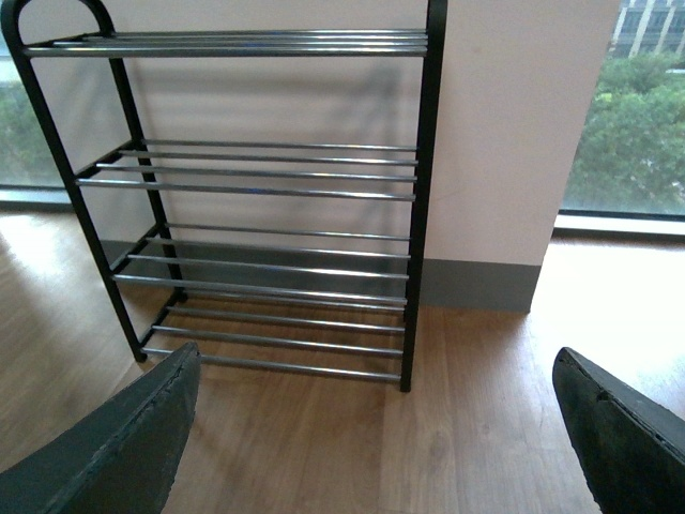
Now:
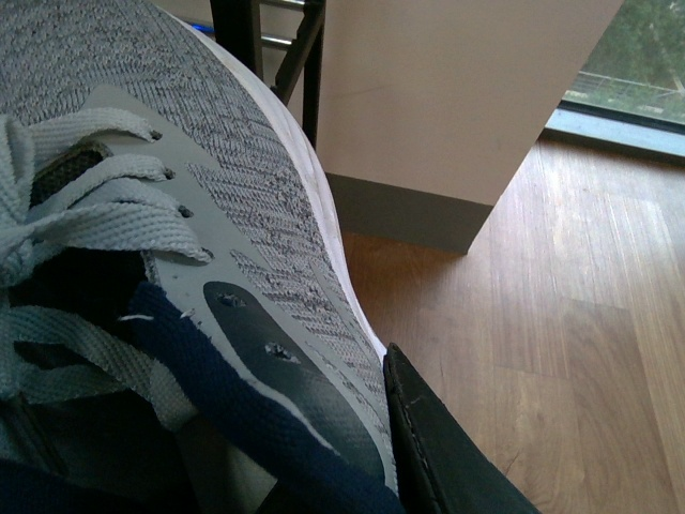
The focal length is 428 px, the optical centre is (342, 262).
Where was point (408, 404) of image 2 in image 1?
on the gripper
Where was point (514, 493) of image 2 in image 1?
on the gripper
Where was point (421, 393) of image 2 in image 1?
on the gripper
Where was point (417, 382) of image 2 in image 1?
on the gripper
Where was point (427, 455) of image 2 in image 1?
on the gripper
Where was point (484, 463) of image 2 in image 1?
on the gripper
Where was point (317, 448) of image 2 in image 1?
on the gripper
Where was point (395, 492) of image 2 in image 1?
on the gripper
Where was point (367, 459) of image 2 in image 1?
on the gripper
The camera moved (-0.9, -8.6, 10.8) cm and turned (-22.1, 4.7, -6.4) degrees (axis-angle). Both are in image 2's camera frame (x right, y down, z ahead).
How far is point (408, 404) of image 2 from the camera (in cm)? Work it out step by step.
Same point in image 1: it moves with the camera, so can't triangulate
Depth: about 7.6 cm
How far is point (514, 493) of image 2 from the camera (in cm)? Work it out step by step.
Same point in image 1: it moves with the camera, so can't triangulate
Depth: about 6.1 cm
